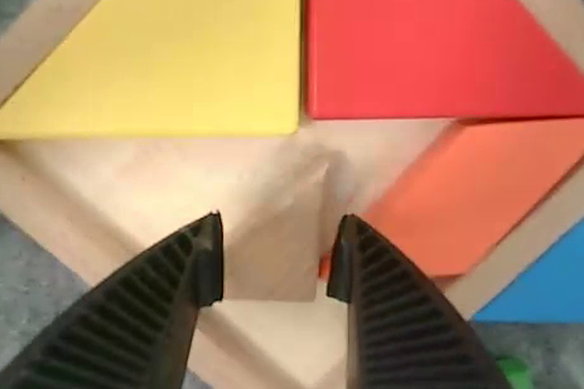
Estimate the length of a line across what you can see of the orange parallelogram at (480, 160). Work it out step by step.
Actual size ~ 2.6 cm
Edge pixels: (449, 128), (530, 211)
Size in pixels = sqrt((530 - 449)**2 + (211 - 128)**2) = 116 px
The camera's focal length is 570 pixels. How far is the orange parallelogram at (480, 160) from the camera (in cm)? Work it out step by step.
Depth = focal length * actual size / size in pixels = 570 * 2.6 / 116 = 12.8 cm
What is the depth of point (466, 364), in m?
0.084
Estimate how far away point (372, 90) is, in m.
0.124
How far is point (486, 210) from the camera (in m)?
0.131
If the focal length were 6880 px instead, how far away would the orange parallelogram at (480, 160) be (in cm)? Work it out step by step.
Depth = focal length * actual size / size in pixels = 6880 * 2.6 / 116 = 154.2 cm
